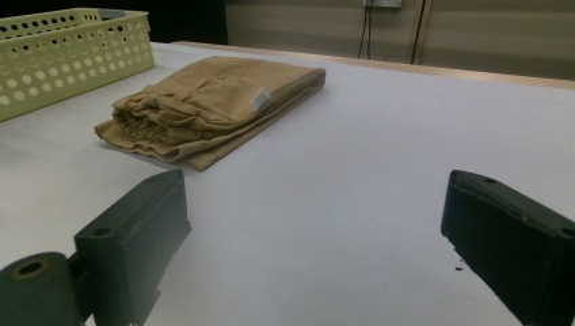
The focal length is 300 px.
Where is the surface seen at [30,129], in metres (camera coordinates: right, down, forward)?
(-0.288, -0.037, 0.328)

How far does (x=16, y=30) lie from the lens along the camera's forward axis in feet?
1.57

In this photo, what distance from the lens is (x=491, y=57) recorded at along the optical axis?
50.06 inches

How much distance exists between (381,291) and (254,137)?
0.18m

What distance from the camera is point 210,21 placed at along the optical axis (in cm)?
135.3

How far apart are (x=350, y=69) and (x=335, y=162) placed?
0.22 metres

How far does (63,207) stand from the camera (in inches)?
8.72

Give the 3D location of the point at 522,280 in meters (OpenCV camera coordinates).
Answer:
(0.053, 0.027, 0.066)

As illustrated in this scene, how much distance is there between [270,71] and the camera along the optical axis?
371 mm

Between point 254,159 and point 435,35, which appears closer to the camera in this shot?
point 254,159

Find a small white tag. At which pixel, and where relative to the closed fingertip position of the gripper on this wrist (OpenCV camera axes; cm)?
(261, 99), offset (-3.4, -6.9, 17.9)

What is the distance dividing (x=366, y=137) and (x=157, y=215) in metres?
0.23

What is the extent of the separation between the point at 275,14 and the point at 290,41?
152 mm

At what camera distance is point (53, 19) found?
0.52 m

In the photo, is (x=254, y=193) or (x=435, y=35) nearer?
(x=254, y=193)

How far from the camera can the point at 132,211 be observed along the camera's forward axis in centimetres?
6.8

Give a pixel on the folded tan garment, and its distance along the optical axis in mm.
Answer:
(209,105), 287 mm

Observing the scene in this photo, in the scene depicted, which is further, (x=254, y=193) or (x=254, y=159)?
(x=254, y=159)

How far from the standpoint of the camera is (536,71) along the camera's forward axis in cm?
122.9
